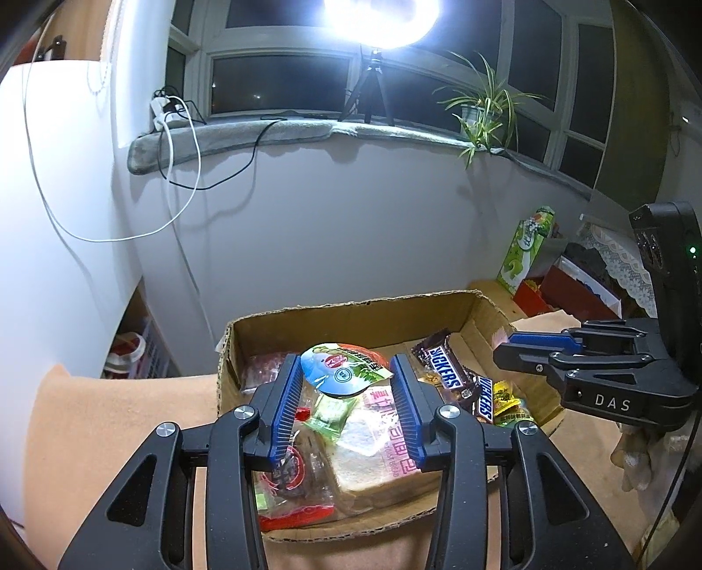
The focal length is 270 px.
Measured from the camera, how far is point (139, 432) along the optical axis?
0.163 m

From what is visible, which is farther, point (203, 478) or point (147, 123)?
point (147, 123)

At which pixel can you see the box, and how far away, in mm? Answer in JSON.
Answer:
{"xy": [351, 313], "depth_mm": 239}

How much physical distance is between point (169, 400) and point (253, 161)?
44.8 cm

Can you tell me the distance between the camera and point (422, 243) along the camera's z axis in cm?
69.4

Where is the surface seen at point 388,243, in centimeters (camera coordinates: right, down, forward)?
(10.7, -12.2, 66.5)

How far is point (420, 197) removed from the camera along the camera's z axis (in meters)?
0.609

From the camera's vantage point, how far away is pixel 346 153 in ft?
1.655

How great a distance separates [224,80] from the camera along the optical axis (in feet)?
2.763

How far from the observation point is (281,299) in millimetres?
687

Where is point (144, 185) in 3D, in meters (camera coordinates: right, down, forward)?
(-0.420, -0.221, 0.413)

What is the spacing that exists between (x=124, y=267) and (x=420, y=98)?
1.419m

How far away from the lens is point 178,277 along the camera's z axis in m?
0.566

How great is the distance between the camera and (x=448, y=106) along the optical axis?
56.9 cm

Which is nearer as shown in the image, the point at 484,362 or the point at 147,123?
the point at 484,362

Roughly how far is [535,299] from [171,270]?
103.1 cm

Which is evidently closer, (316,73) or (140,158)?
(140,158)

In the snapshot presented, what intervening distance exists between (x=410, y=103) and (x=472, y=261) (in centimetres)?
90.6
